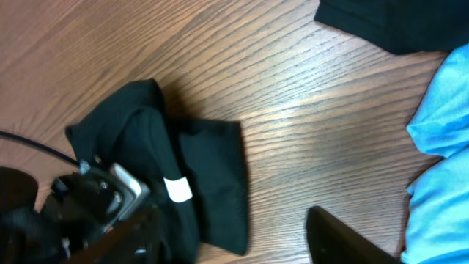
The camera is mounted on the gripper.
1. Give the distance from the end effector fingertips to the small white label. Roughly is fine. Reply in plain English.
17 cm in a straight line.
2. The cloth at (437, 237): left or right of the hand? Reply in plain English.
The cloth at (437, 237)? right.
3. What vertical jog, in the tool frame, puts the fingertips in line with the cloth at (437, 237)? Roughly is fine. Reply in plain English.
10 cm down in the tool frame.
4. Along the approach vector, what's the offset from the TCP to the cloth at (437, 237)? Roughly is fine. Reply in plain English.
Approx. 8 cm.
